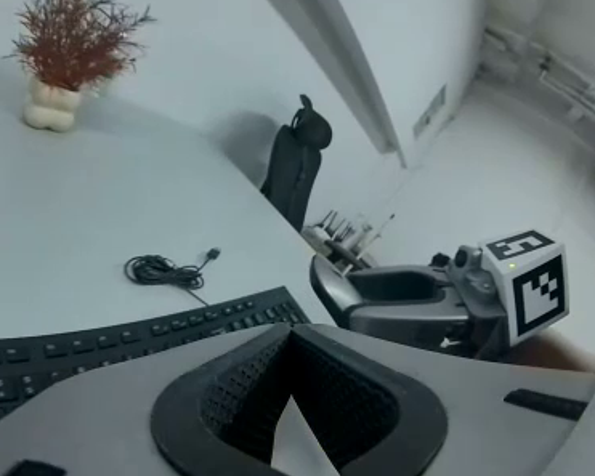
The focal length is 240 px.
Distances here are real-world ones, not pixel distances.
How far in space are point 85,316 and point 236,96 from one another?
37.45 inches

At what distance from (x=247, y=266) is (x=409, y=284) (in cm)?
25.5

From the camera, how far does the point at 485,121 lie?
2.281m

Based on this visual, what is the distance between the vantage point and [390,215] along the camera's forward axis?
9.479 feet

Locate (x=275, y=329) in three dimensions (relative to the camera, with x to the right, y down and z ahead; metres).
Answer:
(-0.010, 0.041, 0.105)

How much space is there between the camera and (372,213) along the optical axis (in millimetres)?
3005

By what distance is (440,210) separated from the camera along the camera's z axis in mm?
2588

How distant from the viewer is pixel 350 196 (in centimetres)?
247.4

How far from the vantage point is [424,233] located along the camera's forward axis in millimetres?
2673

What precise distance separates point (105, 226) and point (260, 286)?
24.0 cm

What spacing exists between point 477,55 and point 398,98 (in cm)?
166.3

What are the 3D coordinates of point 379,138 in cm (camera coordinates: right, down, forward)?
(73.2, -86.6, 197.6)

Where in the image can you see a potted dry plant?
(71, 40)

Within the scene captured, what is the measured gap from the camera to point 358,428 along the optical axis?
0.067m

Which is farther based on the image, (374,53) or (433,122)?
(433,122)

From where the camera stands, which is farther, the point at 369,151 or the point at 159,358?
the point at 369,151

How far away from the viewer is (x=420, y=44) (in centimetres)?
112.3

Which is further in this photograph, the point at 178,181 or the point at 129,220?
the point at 178,181
